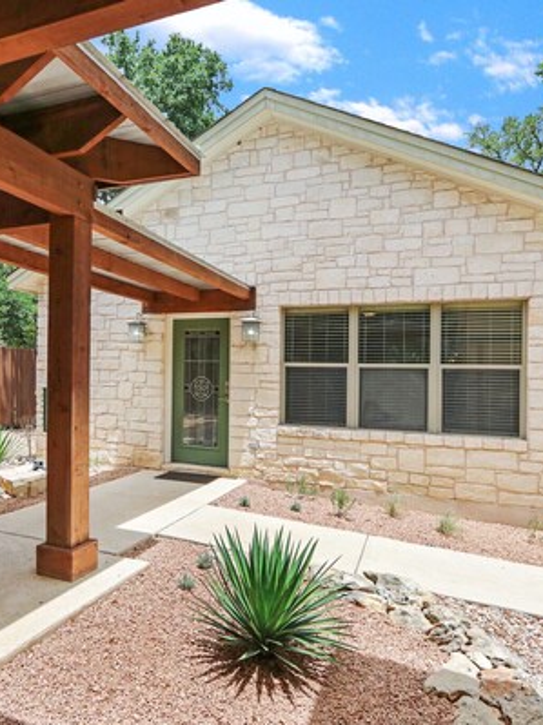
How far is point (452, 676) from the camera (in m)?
2.568
